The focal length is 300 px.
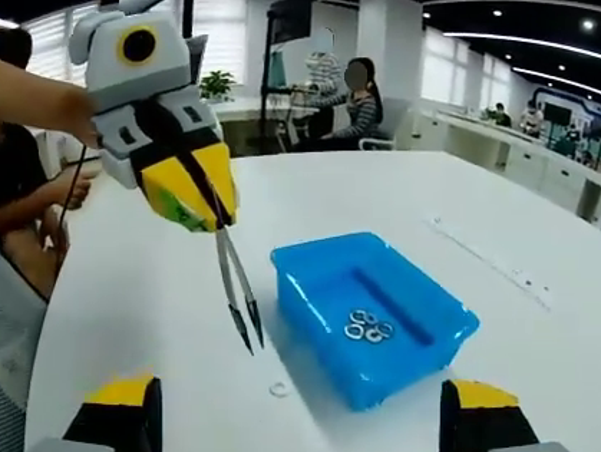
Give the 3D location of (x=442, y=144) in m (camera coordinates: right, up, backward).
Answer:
(1.483, 0.881, -2.864)

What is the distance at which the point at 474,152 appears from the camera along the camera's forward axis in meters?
2.95

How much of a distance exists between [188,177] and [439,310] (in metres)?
0.23

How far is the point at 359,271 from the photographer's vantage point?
0.34 m

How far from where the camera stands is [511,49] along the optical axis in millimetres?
4115

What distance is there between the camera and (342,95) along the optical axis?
220.9 cm

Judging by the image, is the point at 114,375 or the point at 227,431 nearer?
the point at 227,431

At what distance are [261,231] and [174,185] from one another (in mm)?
294

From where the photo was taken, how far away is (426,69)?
4475 millimetres

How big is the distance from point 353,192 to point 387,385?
0.45m

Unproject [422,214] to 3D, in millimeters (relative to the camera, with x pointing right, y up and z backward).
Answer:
(219, 23, -516)

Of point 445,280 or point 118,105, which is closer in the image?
point 118,105

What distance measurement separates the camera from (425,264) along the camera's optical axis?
370 mm

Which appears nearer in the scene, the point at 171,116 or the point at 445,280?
the point at 171,116

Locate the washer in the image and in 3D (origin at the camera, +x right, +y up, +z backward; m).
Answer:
(277, 389), at (-0.018, -0.123, -0.204)

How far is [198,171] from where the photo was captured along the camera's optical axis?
14.9 cm

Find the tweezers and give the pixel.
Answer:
(254,312)

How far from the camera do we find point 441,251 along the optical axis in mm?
403

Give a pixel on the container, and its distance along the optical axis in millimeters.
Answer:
[419,333], 255 millimeters

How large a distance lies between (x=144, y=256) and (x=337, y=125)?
2282 millimetres
